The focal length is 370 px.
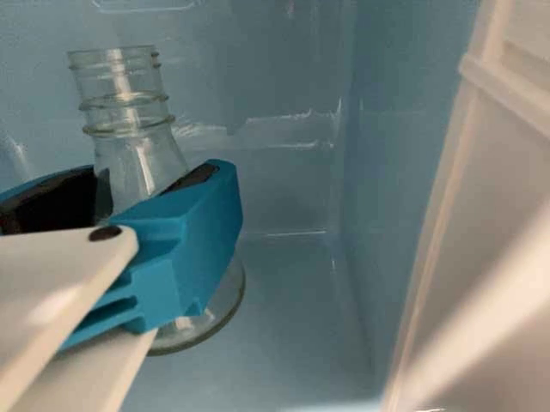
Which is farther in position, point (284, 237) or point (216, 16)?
point (284, 237)

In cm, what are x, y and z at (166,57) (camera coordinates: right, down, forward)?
(-5.6, -8.0, 20.2)

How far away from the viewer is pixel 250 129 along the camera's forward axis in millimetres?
228

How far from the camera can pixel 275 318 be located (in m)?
0.198

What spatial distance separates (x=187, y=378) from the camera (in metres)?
0.177

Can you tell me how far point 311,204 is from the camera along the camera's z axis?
9.75 inches

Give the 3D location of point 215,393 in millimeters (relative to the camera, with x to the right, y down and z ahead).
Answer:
(-26, 86, 172)

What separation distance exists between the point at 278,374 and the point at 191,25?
0.585 ft

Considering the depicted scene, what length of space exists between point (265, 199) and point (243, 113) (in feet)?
0.187

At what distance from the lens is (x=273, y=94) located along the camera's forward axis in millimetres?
216

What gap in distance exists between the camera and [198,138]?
0.762ft

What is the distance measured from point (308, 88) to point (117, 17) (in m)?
0.105

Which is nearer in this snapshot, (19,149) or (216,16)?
(216,16)

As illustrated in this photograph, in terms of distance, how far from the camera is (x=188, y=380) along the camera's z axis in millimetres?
176

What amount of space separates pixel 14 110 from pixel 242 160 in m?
0.132

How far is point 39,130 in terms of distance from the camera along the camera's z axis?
224mm

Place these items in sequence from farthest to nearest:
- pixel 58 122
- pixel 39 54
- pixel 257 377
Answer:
pixel 58 122, pixel 39 54, pixel 257 377

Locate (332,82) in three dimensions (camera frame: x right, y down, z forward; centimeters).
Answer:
(3.4, -7.0, 21.2)

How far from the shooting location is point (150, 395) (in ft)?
0.562

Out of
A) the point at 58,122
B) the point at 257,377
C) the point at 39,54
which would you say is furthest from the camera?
the point at 58,122

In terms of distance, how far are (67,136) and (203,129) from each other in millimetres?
81

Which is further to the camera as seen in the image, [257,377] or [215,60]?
[215,60]

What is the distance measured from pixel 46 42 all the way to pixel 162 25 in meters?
0.061
